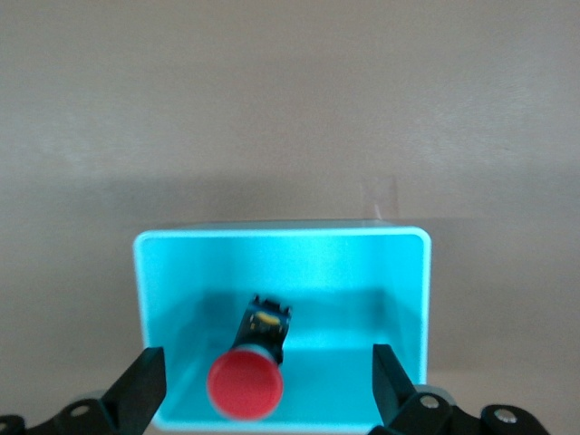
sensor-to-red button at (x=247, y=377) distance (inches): 7.1
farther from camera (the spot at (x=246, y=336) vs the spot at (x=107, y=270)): spot at (x=107, y=270)
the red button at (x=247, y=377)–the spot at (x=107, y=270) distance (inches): 5.6
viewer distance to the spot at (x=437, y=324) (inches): 9.8
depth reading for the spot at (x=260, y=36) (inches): 8.8
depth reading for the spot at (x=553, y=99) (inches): 8.7
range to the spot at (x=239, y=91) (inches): 9.1
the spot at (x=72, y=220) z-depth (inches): 9.9
